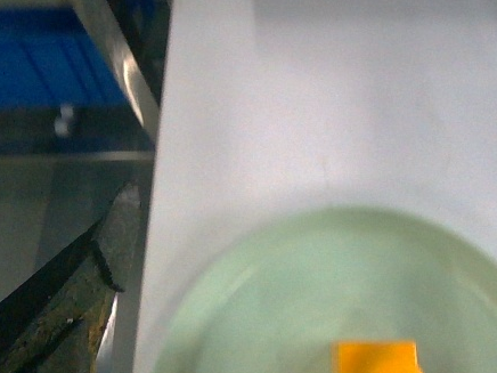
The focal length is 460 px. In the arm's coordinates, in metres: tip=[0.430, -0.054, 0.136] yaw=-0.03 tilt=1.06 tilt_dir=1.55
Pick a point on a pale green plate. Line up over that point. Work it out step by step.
Pale green plate: at (326, 276)
Where the gripper would land: (310, 314)
Gap right in the picture ≈ 0.008 m
Gap up in the picture ≈ 0.017 m
Picture right, in the arm's axes = (cos(yaw), sin(yaw)) = (cos(-0.03), sin(-0.03)) = (1.000, -0.030)
Picture up, in the arm's axes = (-sin(yaw), cos(yaw)) = (0.030, 1.000)
Move = gap right · picture right + gap up · picture up = 0.008 · (1.000, -0.030) + 0.017 · (0.030, 1.000) = (0.009, 0.017) m
New position = tip + move = (0.430, -0.054) + (0.009, 0.017) = (0.439, -0.037) m
Distance to move = √(0.009² + 0.017²) = 0.019 m
Lined up to begin with (within 0.02 m)? 0.019 < 0.02, so yes
